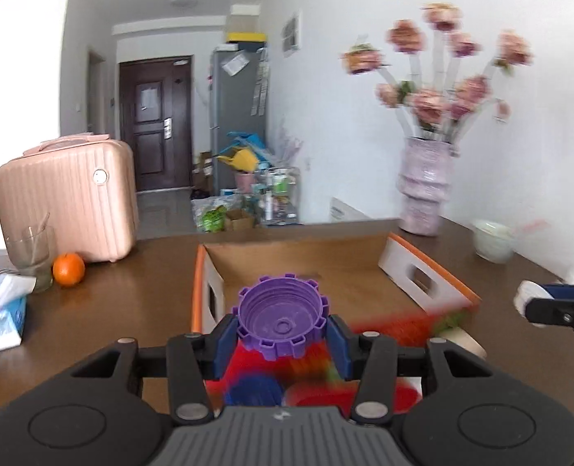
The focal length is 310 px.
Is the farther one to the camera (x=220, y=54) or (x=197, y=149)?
(x=197, y=149)

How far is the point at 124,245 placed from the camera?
0.536 metres

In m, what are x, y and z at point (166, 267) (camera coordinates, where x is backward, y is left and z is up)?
(-0.537, 0.224, -0.062)

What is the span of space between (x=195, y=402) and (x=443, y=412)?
56mm

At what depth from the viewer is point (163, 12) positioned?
311.5 cm

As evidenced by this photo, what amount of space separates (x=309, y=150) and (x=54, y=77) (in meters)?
2.296

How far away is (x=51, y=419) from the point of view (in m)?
0.042

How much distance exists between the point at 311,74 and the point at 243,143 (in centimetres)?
102.9

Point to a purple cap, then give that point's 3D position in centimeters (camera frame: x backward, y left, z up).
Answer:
(281, 321), at (-15.5, 0.3, -4.6)

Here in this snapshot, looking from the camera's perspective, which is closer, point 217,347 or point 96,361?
point 96,361

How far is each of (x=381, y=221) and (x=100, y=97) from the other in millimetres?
3996

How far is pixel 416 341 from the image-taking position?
0.316 meters

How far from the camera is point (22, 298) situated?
33.5 cm

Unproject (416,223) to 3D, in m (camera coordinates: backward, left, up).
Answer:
(-0.728, -0.328, 0.027)

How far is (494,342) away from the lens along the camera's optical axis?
33.6 cm

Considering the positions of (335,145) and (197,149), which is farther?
(197,149)

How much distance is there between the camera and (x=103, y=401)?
53 millimetres

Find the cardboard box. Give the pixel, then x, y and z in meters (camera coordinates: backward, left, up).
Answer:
(417, 274), at (-0.444, -0.203, -0.063)

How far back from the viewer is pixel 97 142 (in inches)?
18.40
